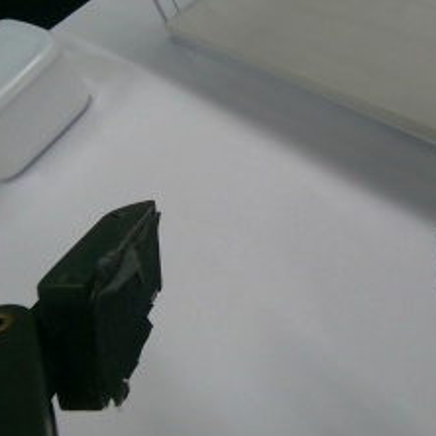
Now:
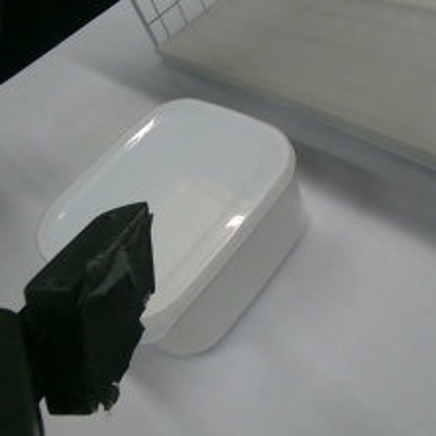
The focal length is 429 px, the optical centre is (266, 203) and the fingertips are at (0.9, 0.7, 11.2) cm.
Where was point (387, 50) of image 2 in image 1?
[407, 25]
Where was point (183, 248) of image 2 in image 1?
[186, 231]
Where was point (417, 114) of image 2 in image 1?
out of view
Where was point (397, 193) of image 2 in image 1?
[411, 176]
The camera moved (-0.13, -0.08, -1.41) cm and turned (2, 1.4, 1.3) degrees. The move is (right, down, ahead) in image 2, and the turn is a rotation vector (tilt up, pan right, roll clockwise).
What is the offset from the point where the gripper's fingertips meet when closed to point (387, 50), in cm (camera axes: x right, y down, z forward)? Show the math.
Match in image 1: (407, 25)
Lens distortion: small
Corrected for the turn = (407, 25) rotated by (-2, -1.4, -1.3) degrees = (390, 41)
Parallax in y = 41 - 50 = -9 px, too small to triangulate
Depth by eye ≈ 31.5 cm
Right of the camera ≈ 9.0 cm
Down from the camera ≈ -11.4 cm
From the fingertips = (right, down, depth) - fingertips = (9.0, -11.4, 31.5) - (0.9, 0.7, 11.2) = (8.1, -12.1, 20.3) cm
Would the fingertips close on that exact spot? no
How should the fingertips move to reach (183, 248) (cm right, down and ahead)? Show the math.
Match in image 1: (186, 231)
Lens distortion: small
Corrected for the turn = (186, 231) rotated by (-2, -1.4, -1.3) degrees = (176, 248)
Parallax in x = 176 - 183 = -7 px, too small to triangulate
Depth by eye ≈ 19.6 cm
Right of the camera = (x - centre x) × depth / focal length = (183 - 266) × 19.6 / 429 = -3.8 cm
Down from the camera = (y - centre y) × depth / focal length = (248 - 203) × 19.6 / 429 = 2.1 cm
From the fingertips = (right, down, depth) - fingertips = (-3.8, 2.1, 19.6) - (0.9, 0.7, 11.2) = (-4.7, 1.4, 8.4) cm
Would the fingertips close on that exact spot? no
